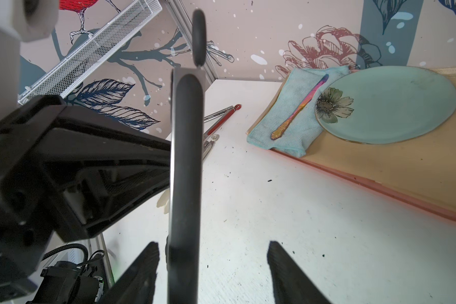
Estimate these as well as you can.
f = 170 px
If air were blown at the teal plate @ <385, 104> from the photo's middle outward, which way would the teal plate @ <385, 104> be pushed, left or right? right
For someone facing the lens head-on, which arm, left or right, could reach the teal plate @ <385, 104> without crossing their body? left
